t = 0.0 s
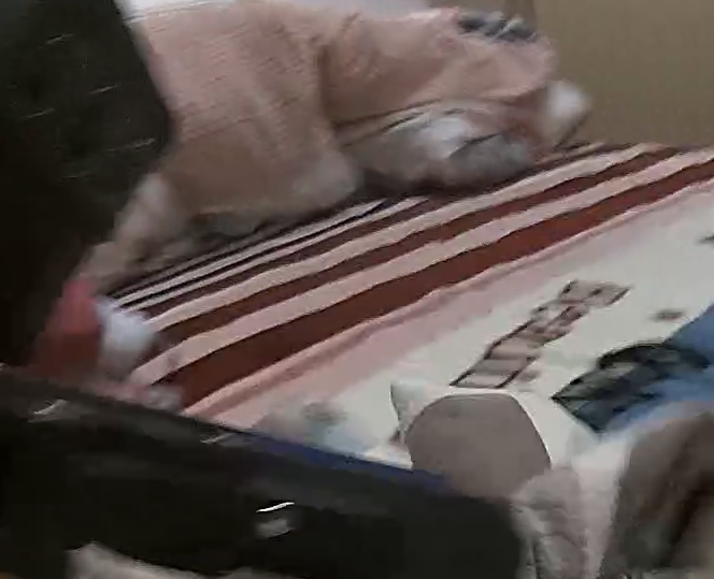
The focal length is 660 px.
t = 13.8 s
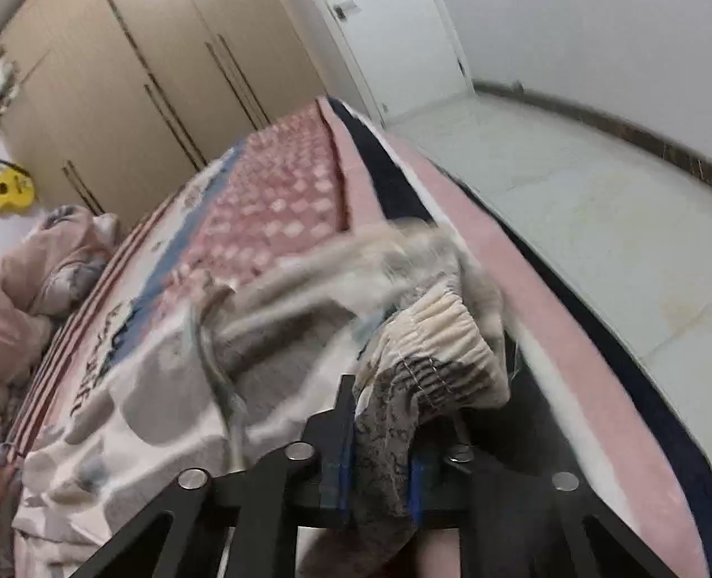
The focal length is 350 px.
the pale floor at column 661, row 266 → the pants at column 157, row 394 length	1.033 meters
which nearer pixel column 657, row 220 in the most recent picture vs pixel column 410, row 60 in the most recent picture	pixel column 657, row 220 in the most recent picture
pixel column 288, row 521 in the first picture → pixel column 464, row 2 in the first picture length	2.563 meters
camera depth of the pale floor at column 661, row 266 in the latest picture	0.633 meters
